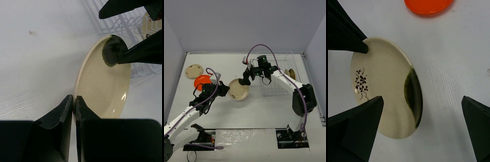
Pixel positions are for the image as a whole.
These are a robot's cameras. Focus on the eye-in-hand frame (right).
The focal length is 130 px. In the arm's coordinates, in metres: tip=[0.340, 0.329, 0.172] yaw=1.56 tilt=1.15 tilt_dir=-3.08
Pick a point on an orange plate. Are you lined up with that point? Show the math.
Orange plate: pixel (428, 5)
Spot straight below the gripper: (423, 100)
Offset right in the image ~ -0.008 m (measured parallel to the ground, though from here the point appears right of the landing spot)
Offset up in the image ~ 0.294 m
Image right, in the arm's axes = (cos(yaw), sin(yaw)) = (cos(1.56), sin(1.56)) = (0.011, 1.000)
Image up, in the arm's axes = (-sin(yaw), cos(yaw)) = (-1.000, 0.011)
Move = offset right * image right + offset up * image up = -0.008 * (0.011, 1.000) + 0.294 * (-1.000, 0.011) = (-0.294, -0.005) m
Target = tip + move = (0.340, 0.329) + (-0.294, -0.005) = (0.046, 0.324) m
Length of the move = sqrt((-0.294)**2 + (-0.005)**2) = 0.294 m
Lined up (within 0.02 m)? 0.294 >= 0.02, so no
